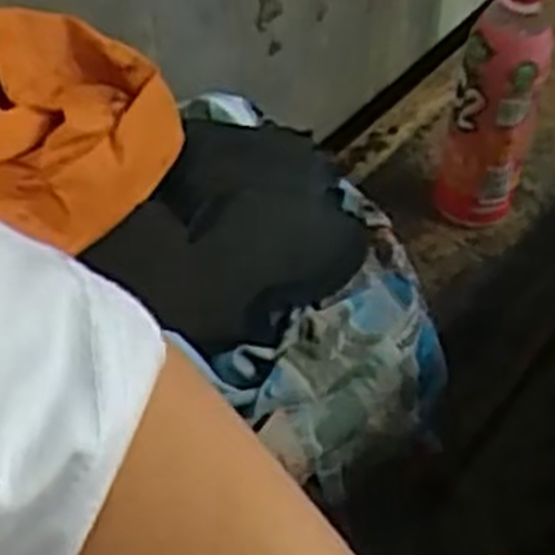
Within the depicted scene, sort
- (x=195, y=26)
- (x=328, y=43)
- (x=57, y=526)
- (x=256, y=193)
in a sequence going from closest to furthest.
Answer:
1. (x=57, y=526)
2. (x=256, y=193)
3. (x=195, y=26)
4. (x=328, y=43)

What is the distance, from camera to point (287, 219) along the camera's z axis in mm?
613

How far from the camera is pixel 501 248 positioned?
0.81 metres

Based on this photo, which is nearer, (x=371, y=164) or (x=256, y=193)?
(x=256, y=193)

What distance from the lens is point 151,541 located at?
21.7 centimetres

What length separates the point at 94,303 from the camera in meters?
0.23

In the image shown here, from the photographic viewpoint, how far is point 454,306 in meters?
0.79

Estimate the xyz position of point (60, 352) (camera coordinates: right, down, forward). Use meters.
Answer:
(-0.045, 0.016, 0.215)

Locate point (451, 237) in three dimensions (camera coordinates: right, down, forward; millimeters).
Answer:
(134, -30, 800)

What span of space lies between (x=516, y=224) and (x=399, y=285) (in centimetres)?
25.7

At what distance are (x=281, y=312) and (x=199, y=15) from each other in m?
0.34

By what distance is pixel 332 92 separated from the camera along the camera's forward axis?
104.6cm

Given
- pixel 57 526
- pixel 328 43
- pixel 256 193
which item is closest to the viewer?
pixel 57 526

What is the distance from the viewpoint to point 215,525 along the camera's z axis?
213 mm

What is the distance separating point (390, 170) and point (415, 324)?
318 millimetres

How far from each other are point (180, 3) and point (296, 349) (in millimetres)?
373

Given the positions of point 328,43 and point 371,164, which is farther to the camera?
point 328,43

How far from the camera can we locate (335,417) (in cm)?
56.0

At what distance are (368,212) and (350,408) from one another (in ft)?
0.43

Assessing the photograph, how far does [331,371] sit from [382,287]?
0.235 feet

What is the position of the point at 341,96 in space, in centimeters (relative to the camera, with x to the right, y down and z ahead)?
(6.4, -17.9, 105.6)

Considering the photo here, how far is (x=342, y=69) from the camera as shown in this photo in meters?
1.04
